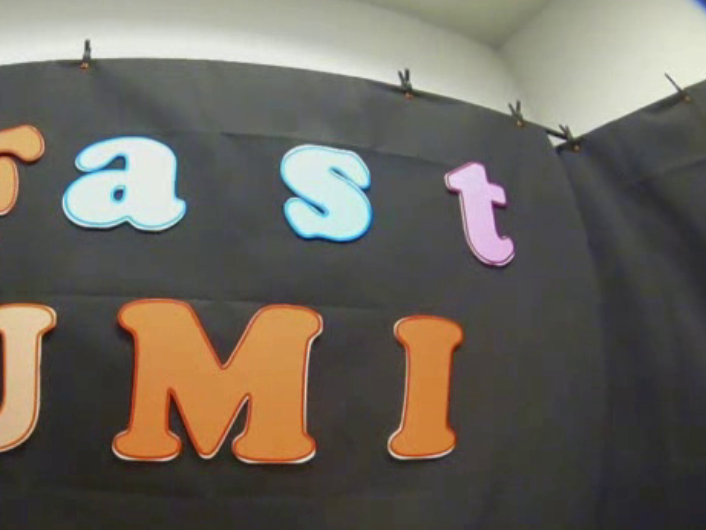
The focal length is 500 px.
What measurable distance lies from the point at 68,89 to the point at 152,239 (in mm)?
455

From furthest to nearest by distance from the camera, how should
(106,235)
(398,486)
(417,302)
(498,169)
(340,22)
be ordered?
(340,22) > (498,169) > (417,302) > (398,486) > (106,235)

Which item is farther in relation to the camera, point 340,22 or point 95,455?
point 340,22

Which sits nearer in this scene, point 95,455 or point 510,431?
point 95,455

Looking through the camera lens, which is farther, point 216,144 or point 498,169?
point 498,169

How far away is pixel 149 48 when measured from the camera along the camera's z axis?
1052 millimetres

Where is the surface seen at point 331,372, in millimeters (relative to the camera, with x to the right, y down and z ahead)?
(-36, 222, 891)

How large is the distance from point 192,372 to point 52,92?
74.6 cm

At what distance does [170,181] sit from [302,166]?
0.273m

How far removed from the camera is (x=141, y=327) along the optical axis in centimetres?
77.1

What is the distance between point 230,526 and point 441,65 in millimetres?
1720

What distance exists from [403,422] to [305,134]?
69.6 cm

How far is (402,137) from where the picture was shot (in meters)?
1.158

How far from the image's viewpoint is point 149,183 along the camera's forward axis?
2.886 ft

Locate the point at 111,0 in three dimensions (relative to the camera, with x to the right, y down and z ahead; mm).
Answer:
(-540, -902, 1110)

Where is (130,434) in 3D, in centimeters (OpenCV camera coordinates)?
(-36.3, 32.3, 71.2)

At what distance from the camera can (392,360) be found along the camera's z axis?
3.122 ft

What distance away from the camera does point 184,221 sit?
88.0 cm

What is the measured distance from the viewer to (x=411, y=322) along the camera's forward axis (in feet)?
3.250

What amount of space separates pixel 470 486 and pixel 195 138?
3.278 feet

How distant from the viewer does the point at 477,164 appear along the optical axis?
1221mm

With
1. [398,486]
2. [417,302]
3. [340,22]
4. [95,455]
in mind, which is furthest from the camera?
[340,22]

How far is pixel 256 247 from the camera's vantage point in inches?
35.91
